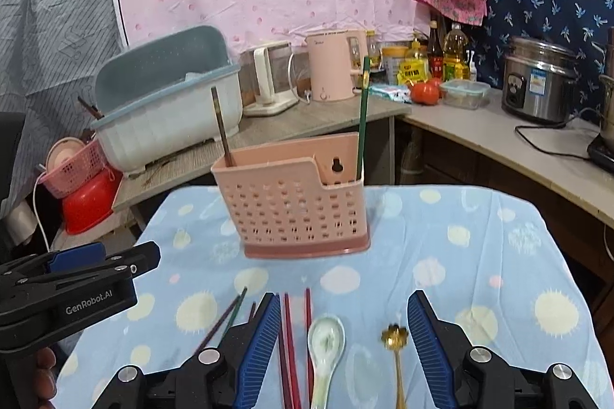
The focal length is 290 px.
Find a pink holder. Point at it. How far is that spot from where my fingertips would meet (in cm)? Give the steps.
Where the fingertips would meet: at (346, 308), depth ~ 12.9 cm
Pink holder: at (293, 197), depth ~ 34.4 cm
Ahead = object depth - fingertip depth = 34.4 - 12.9 = 21.5 cm
Right of the fingertips ~ -6.1 cm
Down from the fingertips ~ -7.3 cm
Distance = sqrt(ahead**2 + right**2 + down**2) = sqrt(21.5**2 + (-6.1)**2 + (-7.3)**2) = 23.5 cm
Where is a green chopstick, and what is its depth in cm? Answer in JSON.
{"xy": [366, 61], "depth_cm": 30.3}
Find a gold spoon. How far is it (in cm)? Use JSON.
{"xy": [393, 337], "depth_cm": 27.8}
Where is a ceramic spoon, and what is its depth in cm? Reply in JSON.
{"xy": [327, 333], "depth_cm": 29.2}
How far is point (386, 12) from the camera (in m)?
0.960
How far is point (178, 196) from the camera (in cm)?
54.5
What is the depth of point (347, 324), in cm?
31.0
